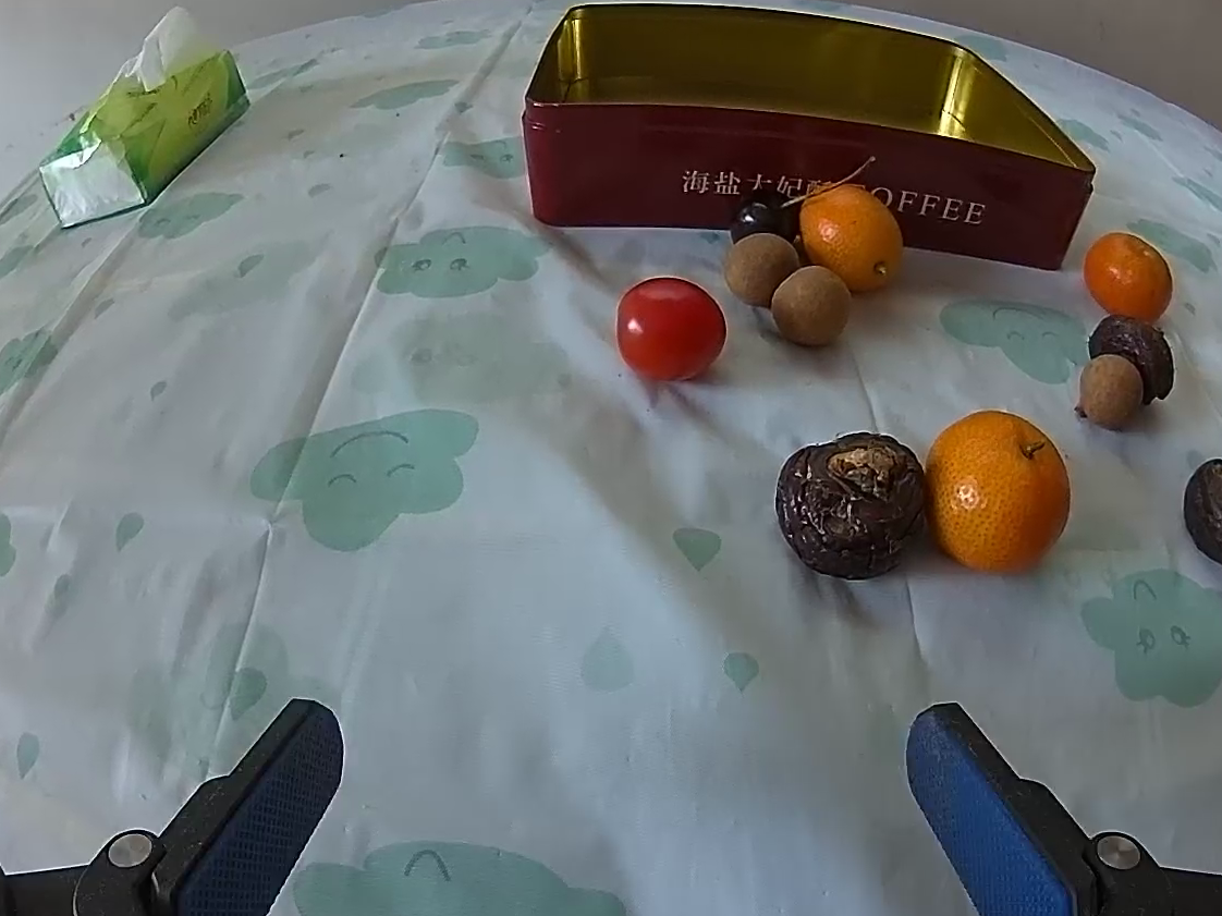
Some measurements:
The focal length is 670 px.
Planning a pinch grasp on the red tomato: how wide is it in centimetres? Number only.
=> 3.1
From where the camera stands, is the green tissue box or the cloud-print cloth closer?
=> cloud-print cloth
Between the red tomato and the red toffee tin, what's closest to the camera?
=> red tomato
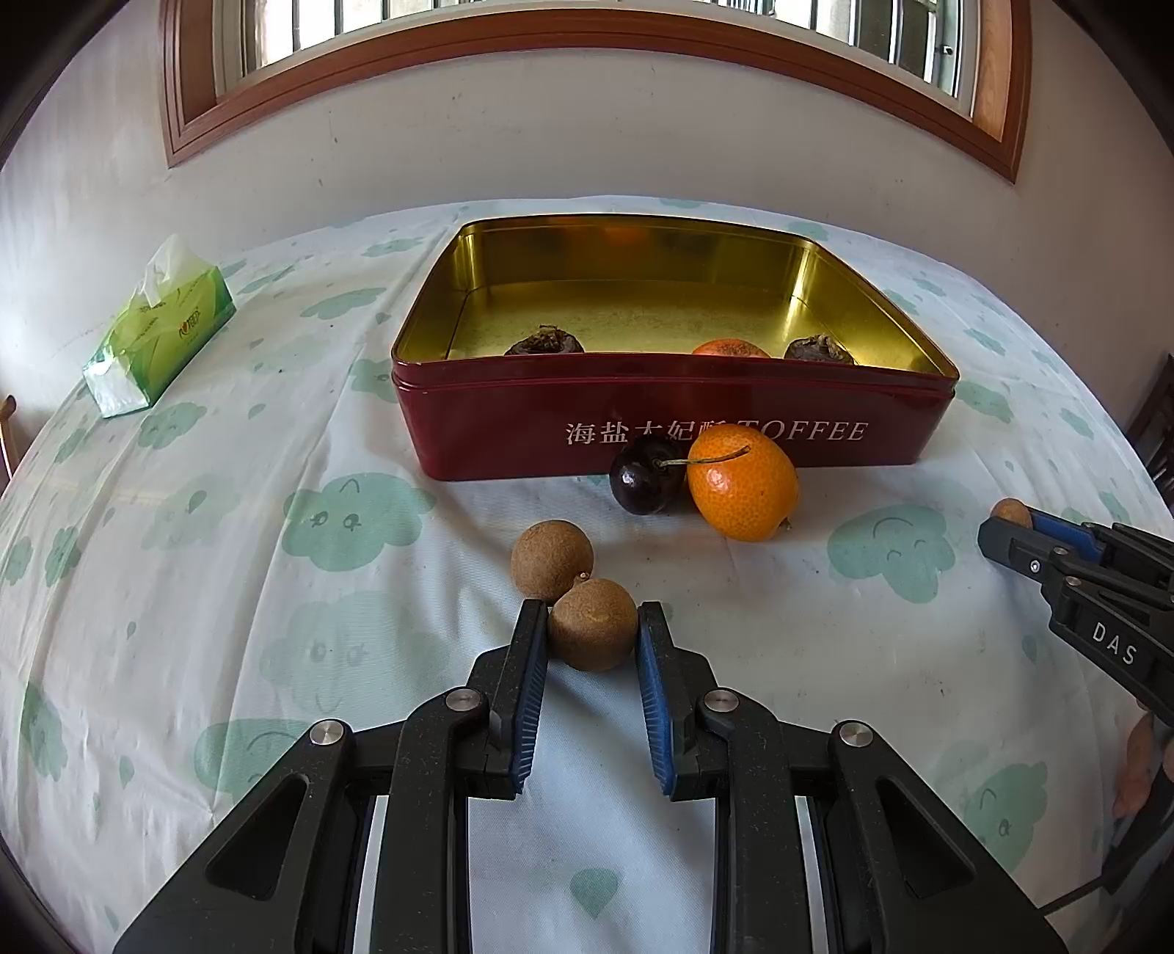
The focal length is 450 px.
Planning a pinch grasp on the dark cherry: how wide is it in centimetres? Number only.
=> 2.4
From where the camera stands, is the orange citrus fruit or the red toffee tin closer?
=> orange citrus fruit
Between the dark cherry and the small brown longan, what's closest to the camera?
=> small brown longan
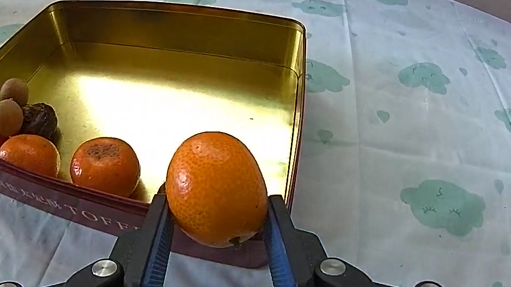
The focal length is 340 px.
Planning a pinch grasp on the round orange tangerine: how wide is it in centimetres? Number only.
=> 3.2
